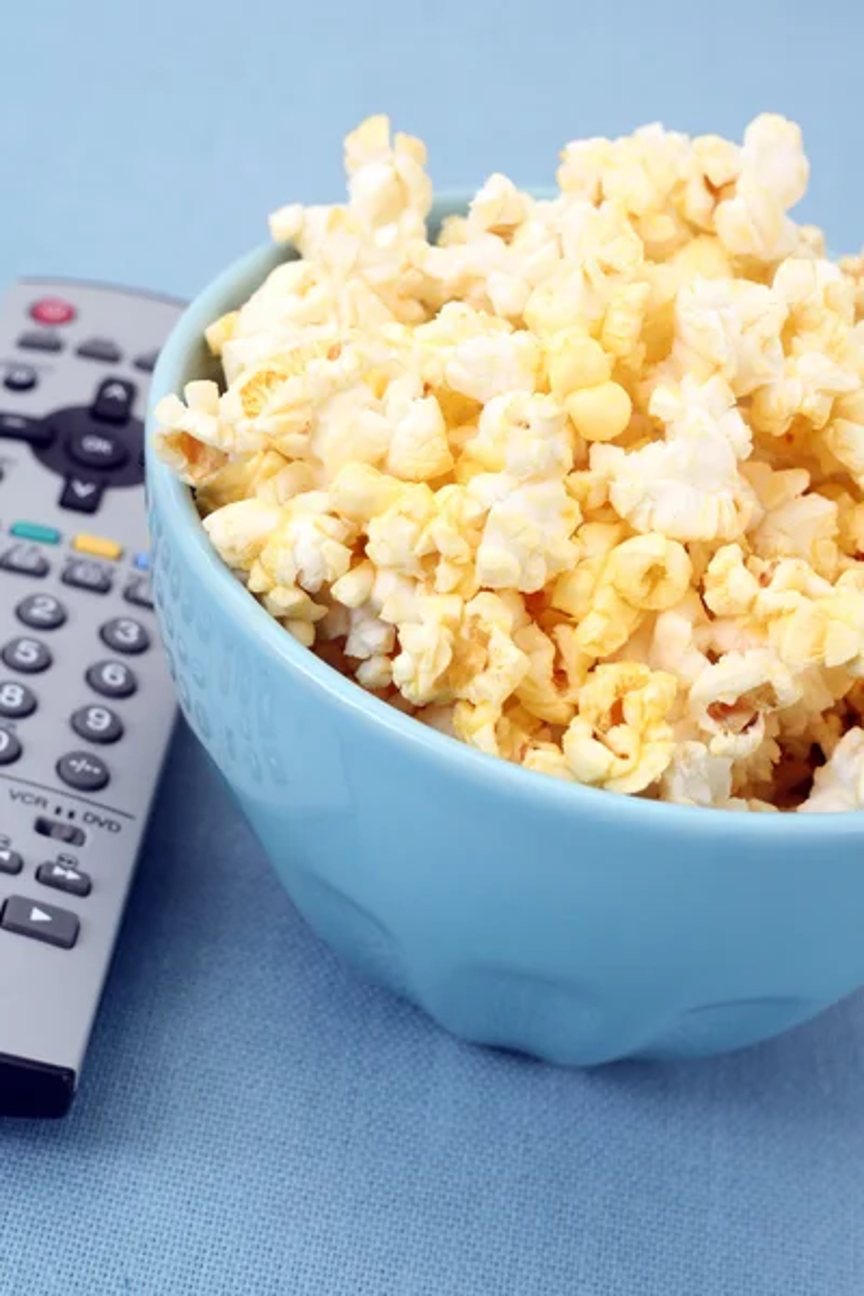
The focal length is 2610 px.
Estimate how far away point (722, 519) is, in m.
0.444
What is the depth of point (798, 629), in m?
0.435
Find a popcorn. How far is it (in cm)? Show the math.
Location: (685, 467)
Edge pixels: (664, 534), (718, 379)
Span in the image = sqrt((718 - 664)^2 + (534 - 379)^2) = 164 px
True span ≈ 2.8 cm
Depth = focal length * true span / span in the image = 2610 * 2.8 / 164 = 44.6 cm
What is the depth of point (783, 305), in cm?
46.0
